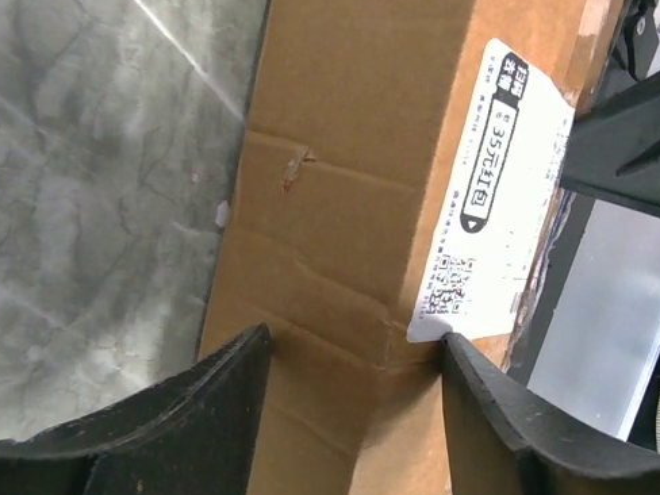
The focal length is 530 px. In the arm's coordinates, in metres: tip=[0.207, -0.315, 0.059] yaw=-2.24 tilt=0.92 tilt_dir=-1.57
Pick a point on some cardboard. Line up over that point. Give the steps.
Cardboard: pixel (379, 35)
Where the gripper would land: (351, 342)
Offset right in the picture ~ 0.009 m
Offset up in the picture ~ 0.079 m
Picture right, in the arm's axes = (cos(yaw), sin(yaw)) = (cos(-2.24), sin(-2.24)) = (-0.620, -0.784)
Picture up, in the arm's axes = (-sin(yaw), cos(yaw)) = (0.784, -0.620)
Move = offset right * picture right + offset up * picture up = 0.009 * (-0.620, -0.784) + 0.079 * (0.784, -0.620) = (0.056, -0.056) m
Goal = tip + move = (0.207, -0.315) + (0.056, -0.056) = (0.263, -0.371) m
Distance to move = sqrt(0.056**2 + (-0.056)**2) = 0.079 m
Already lined up (within 0.02 m)? 0.079 >= 0.02, so no
